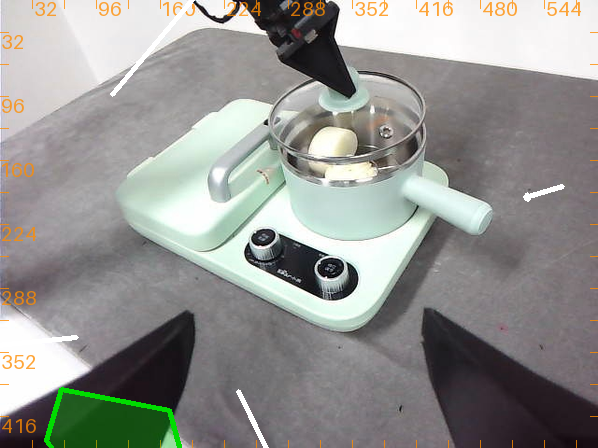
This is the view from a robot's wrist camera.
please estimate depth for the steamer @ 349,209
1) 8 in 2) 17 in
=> 2)
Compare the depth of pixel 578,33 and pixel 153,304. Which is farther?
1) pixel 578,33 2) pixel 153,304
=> 1)
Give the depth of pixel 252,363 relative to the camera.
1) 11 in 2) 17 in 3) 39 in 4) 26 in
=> 2)
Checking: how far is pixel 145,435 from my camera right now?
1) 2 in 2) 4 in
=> 2)
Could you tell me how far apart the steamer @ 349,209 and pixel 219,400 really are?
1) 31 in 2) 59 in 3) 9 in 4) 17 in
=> 3)
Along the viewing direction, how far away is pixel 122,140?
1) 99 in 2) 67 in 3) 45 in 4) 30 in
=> 4)
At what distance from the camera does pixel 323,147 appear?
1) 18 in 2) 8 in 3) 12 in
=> 1)
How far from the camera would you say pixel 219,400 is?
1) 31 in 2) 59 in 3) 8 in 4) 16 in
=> 4)
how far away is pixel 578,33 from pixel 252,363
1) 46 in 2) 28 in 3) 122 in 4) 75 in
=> 2)
